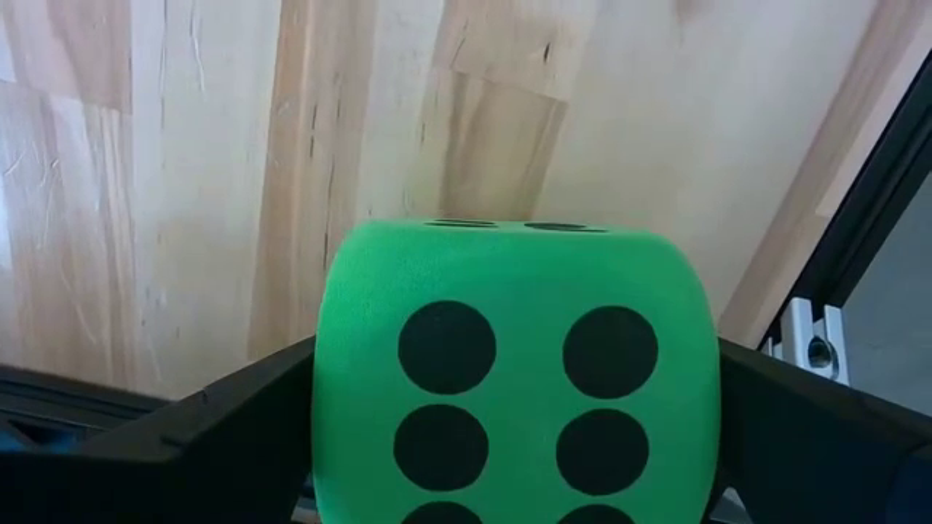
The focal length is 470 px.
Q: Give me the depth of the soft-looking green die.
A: about 0.081m
